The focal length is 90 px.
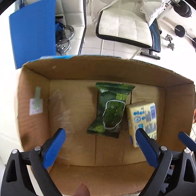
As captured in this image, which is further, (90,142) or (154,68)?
(90,142)

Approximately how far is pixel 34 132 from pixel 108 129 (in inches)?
5.83

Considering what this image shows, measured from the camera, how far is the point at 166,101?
0.694 feet

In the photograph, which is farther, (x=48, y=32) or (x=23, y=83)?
(x=48, y=32)

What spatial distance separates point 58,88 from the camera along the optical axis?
19.9 cm

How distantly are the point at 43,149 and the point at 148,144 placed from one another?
10.1 centimetres

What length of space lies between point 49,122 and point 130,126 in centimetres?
19.0

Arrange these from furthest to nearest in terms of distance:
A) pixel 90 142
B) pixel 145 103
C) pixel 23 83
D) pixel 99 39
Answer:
pixel 99 39 → pixel 90 142 → pixel 145 103 → pixel 23 83

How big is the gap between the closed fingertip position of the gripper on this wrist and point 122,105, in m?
0.07

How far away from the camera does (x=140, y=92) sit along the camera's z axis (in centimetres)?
21.1

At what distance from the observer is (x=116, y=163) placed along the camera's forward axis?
8.35 inches

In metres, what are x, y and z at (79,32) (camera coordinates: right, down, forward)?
(-0.127, -0.436, 0.492)

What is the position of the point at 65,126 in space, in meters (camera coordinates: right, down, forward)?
(-0.078, 0.067, 0.203)

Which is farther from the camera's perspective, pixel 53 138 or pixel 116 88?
pixel 116 88

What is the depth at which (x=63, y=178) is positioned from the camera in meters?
0.15

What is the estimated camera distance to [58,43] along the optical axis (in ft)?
1.55

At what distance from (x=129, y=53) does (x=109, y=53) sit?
0.778ft

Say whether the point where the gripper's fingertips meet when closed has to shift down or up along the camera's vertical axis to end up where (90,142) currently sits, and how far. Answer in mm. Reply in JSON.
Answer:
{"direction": "down", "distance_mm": 66}

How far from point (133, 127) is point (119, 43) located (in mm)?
1057

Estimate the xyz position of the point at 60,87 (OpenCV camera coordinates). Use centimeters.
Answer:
(-8.6, -2.5, 19.9)

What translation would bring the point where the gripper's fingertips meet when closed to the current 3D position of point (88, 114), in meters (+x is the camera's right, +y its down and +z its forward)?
(-0.024, -0.005, 0.077)

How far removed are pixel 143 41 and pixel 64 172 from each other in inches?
31.93

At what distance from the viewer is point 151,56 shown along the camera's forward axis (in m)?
0.93

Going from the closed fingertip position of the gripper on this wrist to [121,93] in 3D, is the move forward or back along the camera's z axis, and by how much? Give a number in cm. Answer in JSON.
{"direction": "forward", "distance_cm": 4.0}

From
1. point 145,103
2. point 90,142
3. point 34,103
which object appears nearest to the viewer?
point 34,103

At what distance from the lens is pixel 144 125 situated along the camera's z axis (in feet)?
0.54

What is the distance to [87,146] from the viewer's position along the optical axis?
20.7cm
